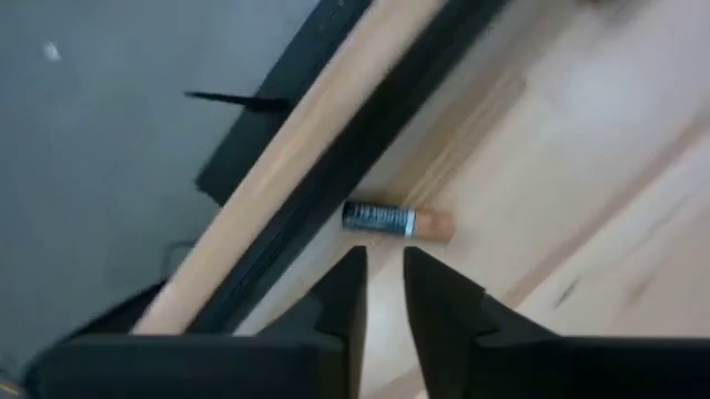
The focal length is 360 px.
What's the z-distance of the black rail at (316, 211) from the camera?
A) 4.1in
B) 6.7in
B
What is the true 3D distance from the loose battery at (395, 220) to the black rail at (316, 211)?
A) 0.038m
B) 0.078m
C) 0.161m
A
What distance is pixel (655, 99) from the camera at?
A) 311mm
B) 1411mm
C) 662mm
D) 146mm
D
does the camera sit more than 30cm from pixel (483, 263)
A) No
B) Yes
A
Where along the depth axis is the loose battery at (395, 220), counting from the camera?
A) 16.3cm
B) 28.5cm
A
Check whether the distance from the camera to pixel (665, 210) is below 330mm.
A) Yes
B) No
A
